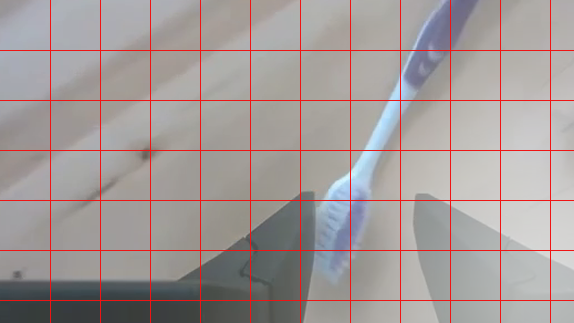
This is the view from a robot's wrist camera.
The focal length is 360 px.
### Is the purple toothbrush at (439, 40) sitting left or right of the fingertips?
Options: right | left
right

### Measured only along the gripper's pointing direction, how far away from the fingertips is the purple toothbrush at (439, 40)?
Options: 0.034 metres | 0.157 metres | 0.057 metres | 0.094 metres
0.034 metres

